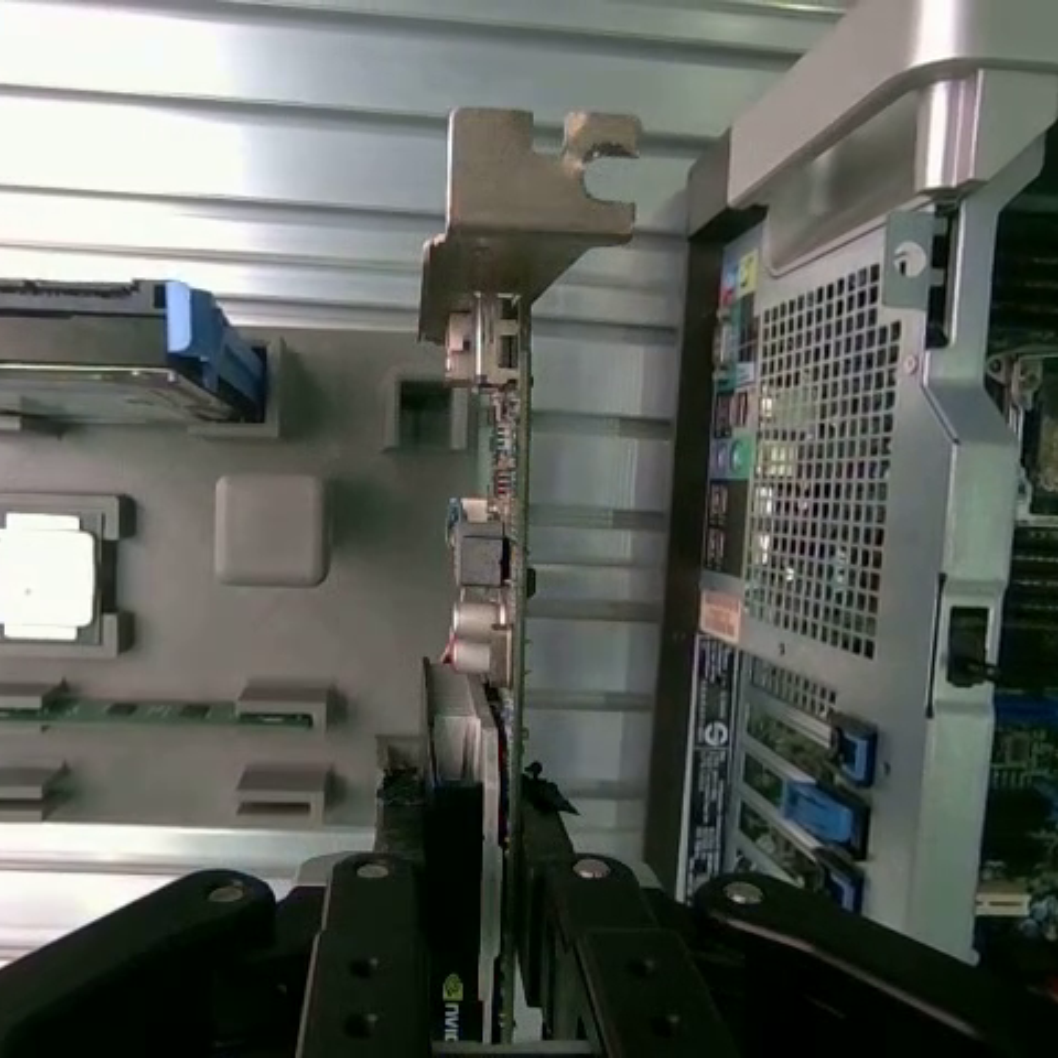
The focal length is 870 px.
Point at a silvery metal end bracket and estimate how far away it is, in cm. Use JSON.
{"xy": [516, 210], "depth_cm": 10.9}
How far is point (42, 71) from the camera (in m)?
0.351
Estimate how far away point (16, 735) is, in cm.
35.7
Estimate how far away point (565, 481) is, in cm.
37.3
